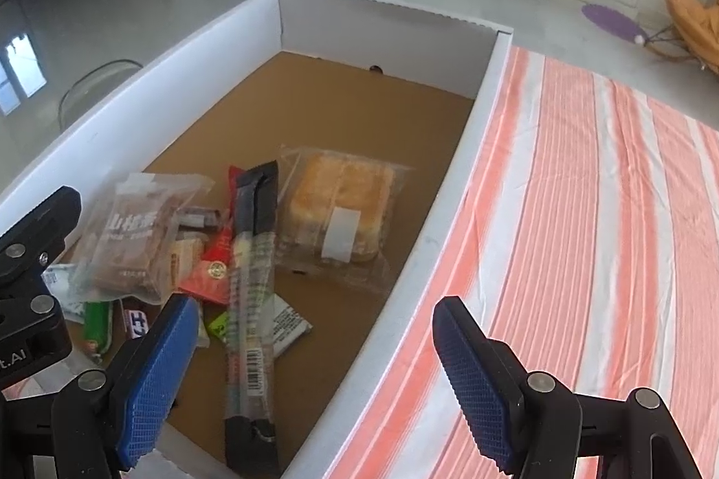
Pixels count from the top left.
Q1. I need the width of the bagged bread near (336, 197). Report lengths in centimetres.
A1. 8 centimeters.

Q2. Looking at this photo, what's the depth of the orange-and-white striped cloth near (616, 241) in centimetres?
A2. 29 centimeters.

Q3. Let me check the distance from the orange-and-white striped cloth near (616, 241) to the bagged bread near (336, 197). Report lengths in centimetres.
A3. 27 centimeters.

